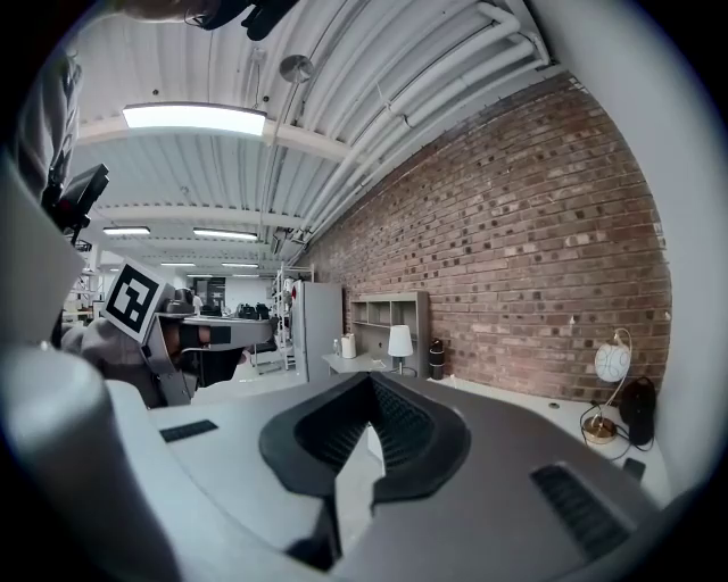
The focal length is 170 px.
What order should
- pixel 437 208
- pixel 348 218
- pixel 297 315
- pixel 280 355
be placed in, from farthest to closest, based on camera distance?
pixel 280 355 → pixel 348 218 → pixel 297 315 → pixel 437 208

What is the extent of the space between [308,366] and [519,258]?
2094 mm

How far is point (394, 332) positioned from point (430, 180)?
1141 mm

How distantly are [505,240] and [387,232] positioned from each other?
0.999m

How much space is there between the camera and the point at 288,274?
3.041 m

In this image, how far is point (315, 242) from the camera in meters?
3.299

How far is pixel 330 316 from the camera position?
202.8 cm

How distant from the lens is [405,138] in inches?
43.35

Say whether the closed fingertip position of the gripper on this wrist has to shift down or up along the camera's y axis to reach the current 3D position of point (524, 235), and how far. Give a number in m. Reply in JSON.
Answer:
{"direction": "up", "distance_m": 0.331}

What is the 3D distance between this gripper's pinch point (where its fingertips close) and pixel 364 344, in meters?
1.736

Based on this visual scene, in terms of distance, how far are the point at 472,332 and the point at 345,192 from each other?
182.7 cm

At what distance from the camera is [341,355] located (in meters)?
1.568

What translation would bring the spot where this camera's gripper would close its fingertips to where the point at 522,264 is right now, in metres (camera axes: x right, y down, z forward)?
(0.778, -0.187, 0.582)

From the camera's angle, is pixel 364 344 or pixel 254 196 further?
pixel 254 196

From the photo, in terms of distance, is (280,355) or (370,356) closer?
(370,356)

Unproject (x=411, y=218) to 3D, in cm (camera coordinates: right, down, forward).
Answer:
(34.6, -58.1, 130.5)

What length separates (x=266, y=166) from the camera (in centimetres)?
153.6

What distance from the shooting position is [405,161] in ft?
4.370

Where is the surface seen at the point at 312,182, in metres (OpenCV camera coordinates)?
(-0.756, -1.476, 2.059)

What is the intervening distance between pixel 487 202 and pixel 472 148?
424mm

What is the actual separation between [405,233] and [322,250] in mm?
1974

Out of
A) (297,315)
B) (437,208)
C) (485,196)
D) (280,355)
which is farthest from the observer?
(280,355)

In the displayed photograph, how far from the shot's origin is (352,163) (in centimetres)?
133.1

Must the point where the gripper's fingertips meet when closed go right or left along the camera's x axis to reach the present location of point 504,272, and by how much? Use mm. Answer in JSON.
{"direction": "right", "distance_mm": 724}

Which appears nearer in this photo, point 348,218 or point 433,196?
point 433,196

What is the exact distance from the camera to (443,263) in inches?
42.74

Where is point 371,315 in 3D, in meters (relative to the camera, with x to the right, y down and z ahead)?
(0.030, 0.218, 1.537)
